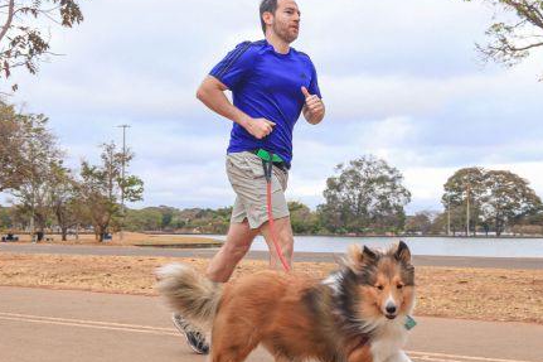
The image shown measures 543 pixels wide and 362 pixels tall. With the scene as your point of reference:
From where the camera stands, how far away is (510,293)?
12.0 m

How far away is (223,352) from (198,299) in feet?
1.69

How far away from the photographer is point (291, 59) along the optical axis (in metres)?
6.39

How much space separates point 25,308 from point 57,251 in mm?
21435

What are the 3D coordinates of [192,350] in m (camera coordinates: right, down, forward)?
(-0.73, 1.55, 7.16)

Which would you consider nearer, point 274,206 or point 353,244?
point 353,244

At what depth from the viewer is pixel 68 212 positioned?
59.1m

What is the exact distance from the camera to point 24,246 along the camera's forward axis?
1489 inches

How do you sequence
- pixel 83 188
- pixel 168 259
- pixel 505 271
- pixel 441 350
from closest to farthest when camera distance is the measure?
pixel 441 350
pixel 505 271
pixel 168 259
pixel 83 188

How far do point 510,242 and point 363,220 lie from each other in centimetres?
1678

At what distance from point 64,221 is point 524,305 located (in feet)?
184

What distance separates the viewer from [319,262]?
2103cm

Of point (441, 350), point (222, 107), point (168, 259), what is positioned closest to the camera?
point (222, 107)

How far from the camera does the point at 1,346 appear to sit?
293 inches

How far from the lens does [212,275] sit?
21.5ft

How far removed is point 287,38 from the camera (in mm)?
6316

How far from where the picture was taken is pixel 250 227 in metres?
6.35

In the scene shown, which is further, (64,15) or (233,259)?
(64,15)

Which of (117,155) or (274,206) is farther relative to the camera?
(117,155)

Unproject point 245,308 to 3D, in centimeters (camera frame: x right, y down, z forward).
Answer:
(-17, 81, 499)

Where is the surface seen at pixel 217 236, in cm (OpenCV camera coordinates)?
(-472, 485, 6845)

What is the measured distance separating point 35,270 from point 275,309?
1363 cm

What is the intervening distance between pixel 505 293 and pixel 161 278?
25.7 ft
